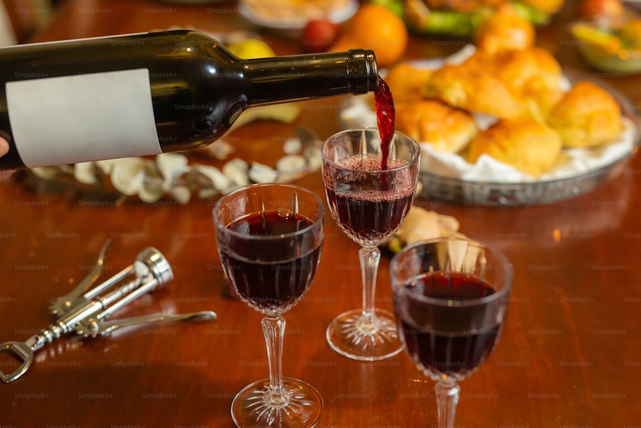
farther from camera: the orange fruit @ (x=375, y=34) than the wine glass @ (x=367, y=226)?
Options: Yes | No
Yes
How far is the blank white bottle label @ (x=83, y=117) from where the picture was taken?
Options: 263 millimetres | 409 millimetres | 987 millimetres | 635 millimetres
635 millimetres
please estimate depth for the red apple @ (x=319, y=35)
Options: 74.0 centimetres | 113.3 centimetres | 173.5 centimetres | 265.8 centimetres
113.3 centimetres
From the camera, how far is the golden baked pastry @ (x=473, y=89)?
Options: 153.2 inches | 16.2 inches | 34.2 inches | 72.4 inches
34.2 inches
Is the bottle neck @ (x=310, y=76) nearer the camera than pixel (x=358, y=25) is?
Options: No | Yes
Yes
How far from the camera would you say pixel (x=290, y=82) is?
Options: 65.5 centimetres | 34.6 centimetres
65.5 centimetres
